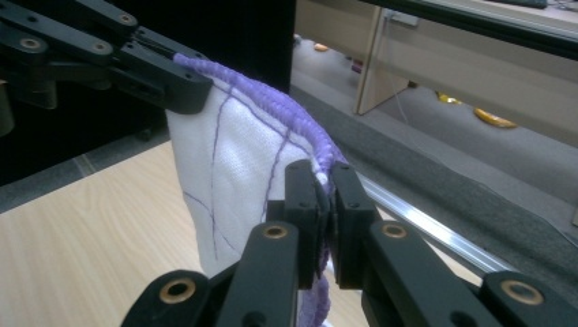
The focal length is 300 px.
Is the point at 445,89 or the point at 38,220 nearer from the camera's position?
the point at 38,220

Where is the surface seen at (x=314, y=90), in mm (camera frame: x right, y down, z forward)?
(180, -508, 2068)

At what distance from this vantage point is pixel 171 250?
0.43 meters

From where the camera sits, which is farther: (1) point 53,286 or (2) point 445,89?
(2) point 445,89

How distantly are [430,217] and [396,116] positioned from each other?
79.9 centimetres

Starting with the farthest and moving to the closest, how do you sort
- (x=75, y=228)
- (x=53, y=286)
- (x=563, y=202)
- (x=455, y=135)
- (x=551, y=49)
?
(x=455, y=135)
(x=563, y=202)
(x=551, y=49)
(x=75, y=228)
(x=53, y=286)

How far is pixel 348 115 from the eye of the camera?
185.4 centimetres

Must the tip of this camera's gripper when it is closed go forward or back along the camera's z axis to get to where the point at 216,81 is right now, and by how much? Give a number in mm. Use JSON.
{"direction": "forward", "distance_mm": 19}

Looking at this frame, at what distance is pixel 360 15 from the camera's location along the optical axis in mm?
1554

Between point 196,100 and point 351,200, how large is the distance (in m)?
0.09

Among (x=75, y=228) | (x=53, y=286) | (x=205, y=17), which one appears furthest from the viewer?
(x=205, y=17)

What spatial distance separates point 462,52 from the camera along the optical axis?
4.298 feet

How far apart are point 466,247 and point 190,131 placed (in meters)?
1.33

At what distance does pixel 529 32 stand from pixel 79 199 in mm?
1136

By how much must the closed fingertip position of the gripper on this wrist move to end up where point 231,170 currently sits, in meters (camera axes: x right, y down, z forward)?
(-0.035, -0.003, 0.023)

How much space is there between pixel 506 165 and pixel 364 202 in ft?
6.20

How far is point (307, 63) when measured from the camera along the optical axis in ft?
7.79

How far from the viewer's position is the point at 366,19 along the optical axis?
60.65 inches

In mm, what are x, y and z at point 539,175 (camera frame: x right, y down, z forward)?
(1310, 61, 1536)

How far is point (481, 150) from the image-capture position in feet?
5.46

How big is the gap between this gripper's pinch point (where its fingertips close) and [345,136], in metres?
1.62

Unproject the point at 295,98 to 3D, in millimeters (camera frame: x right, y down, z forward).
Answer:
(45, -432, 1983)

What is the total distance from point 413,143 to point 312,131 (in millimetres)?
1724

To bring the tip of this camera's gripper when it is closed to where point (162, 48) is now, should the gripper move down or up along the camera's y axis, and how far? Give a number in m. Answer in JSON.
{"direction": "up", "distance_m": 0.063}

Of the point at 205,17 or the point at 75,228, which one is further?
the point at 205,17

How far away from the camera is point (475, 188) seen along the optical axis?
4.724ft

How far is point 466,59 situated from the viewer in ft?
4.30
